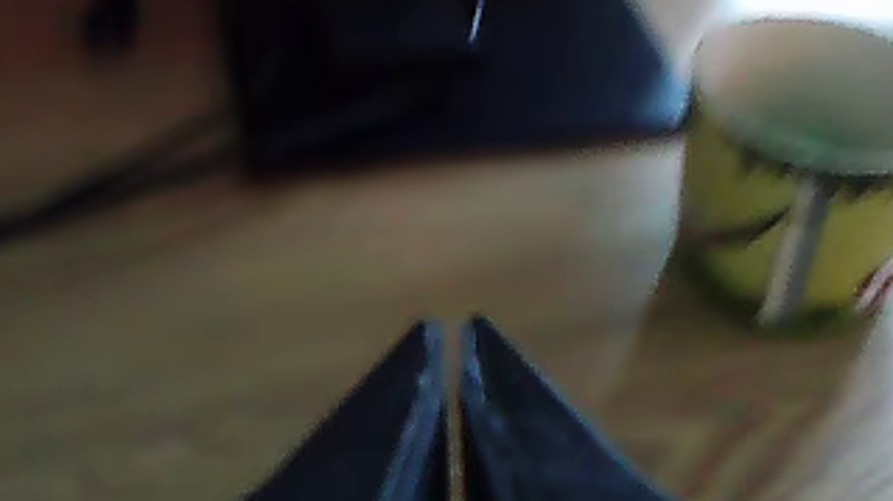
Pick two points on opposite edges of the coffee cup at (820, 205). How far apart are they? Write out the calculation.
Actual span ≈ 9.8 cm
Edges: (810, 313), (838, 21)
Span in pixels = √((838 − 810)² + (313 − 21)²) = 293 px
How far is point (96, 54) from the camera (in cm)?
53.0
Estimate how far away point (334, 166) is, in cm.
47.0
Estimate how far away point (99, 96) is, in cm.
50.5
